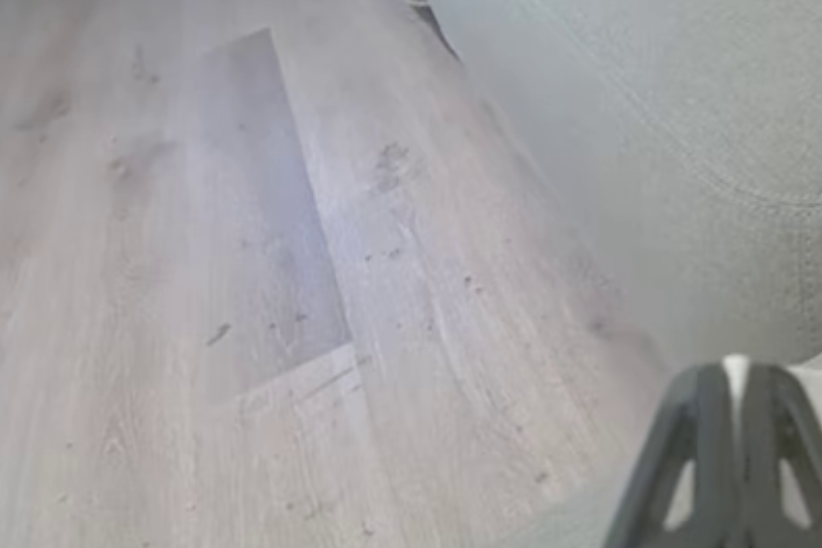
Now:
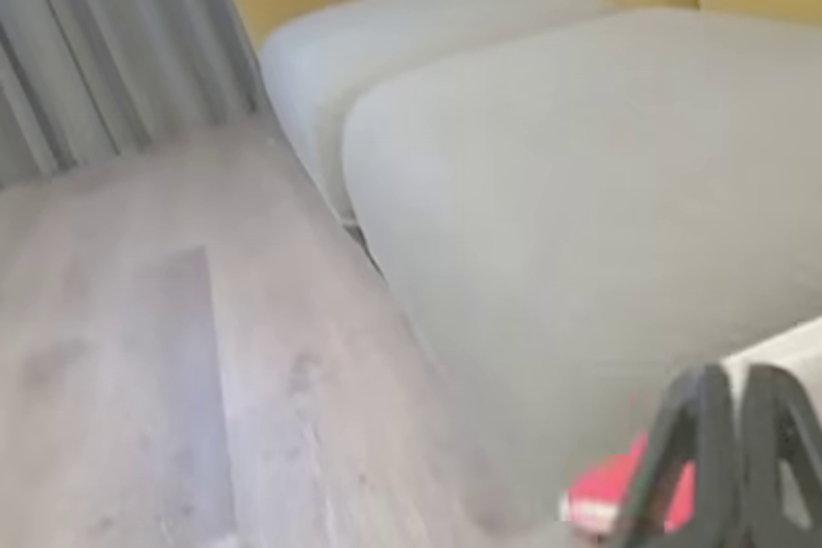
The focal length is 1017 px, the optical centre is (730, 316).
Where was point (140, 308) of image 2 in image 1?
[214, 100]
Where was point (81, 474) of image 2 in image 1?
[188, 280]
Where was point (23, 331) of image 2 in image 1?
[103, 128]
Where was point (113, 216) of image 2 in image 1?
out of view
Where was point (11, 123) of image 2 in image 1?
out of view
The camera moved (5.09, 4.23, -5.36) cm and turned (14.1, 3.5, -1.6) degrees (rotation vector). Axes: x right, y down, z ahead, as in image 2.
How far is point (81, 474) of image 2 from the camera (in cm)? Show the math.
In image 1: (188, 280)
Lens distortion: too large to triangulate
Depth ~ 127.8 cm
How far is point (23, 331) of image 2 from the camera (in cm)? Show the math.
In image 1: (103, 128)
Lens distortion: too large to triangulate
Depth ~ 181.4 cm
